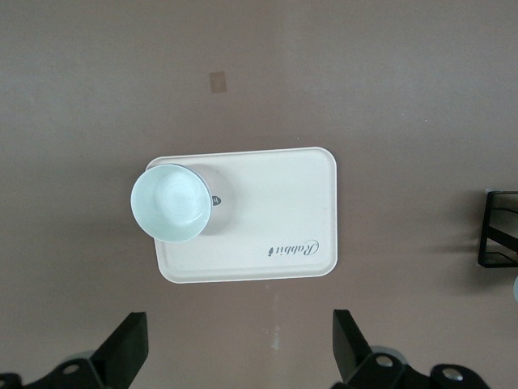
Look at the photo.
fingertip-to-mint cup distance	14.3 inches.
